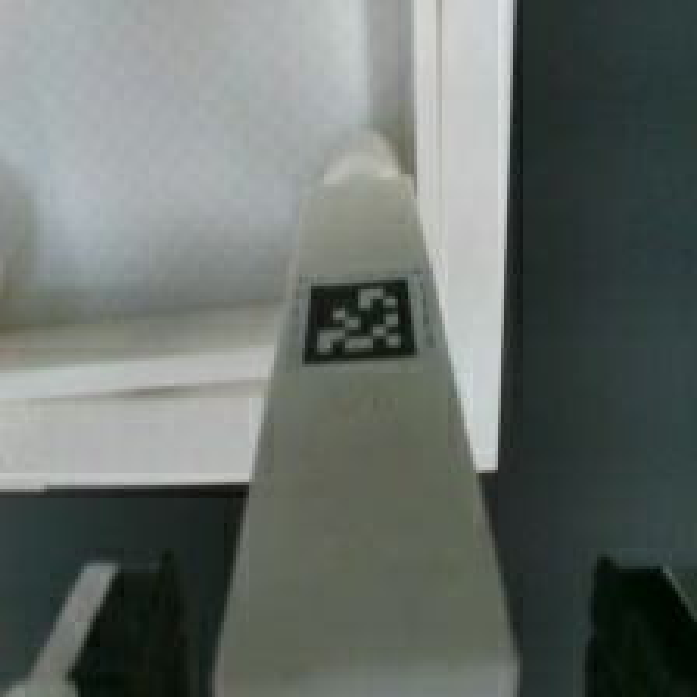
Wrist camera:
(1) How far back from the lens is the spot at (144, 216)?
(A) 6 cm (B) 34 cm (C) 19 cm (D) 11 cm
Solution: (C) 19 cm
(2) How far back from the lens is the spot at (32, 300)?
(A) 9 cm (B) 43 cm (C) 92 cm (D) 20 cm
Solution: (D) 20 cm
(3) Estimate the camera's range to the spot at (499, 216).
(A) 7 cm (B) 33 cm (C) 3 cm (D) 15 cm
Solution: (D) 15 cm
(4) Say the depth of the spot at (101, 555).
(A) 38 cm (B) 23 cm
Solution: (B) 23 cm
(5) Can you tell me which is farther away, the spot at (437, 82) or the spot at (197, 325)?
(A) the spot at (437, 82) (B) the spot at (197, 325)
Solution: (B) the spot at (197, 325)
